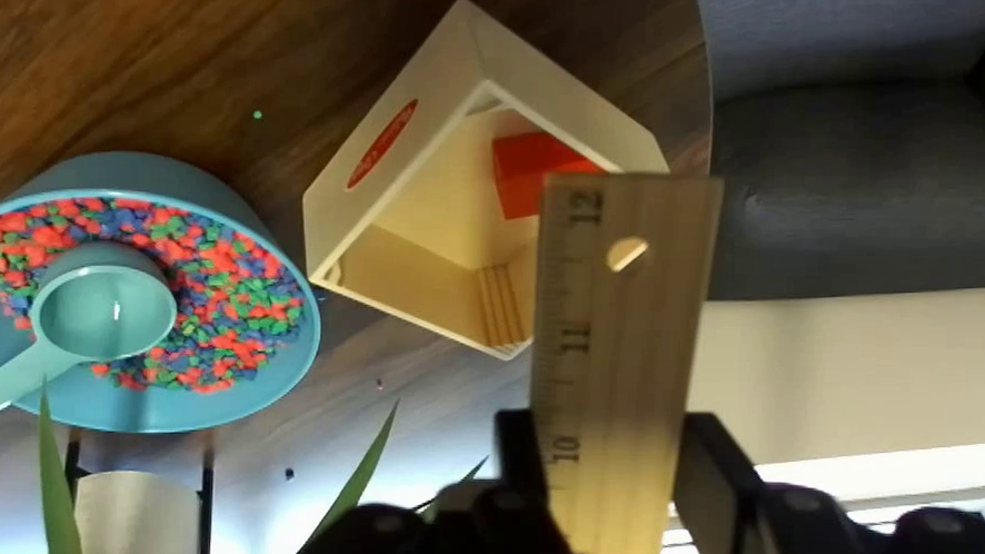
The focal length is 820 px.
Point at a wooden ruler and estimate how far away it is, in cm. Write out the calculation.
Position in the image: (627, 340)
Edges: (531, 386), (686, 408)
Size in pixels = sqrt((686 - 531)^2 + (408 - 386)^2) = 157 px
True size ≈ 3.0 cm
Depth = focal length * true size / size in pixels = 820 * 3.0 / 157 = 15.7 cm
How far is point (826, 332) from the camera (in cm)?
134.7
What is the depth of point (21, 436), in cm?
56.5
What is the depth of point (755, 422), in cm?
126.5
